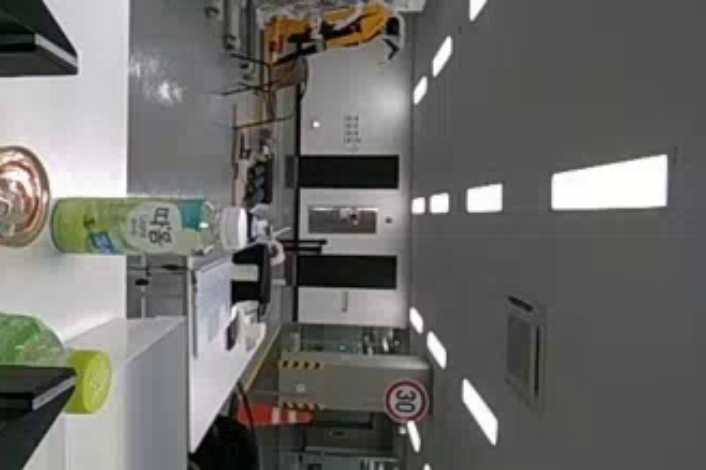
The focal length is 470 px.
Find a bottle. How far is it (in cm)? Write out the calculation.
Position in the image: (101, 226)
Edges: (150, 198), (150, 254)
Apparent size = 254 - 198 = 56 px
True size ~ 5.0 cm
Distance = focal length * true size / apparent size = 470 * 5.0 / 56 = 42.0 cm
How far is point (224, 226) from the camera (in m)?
0.423
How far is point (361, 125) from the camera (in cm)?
776.8
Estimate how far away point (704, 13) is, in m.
1.792
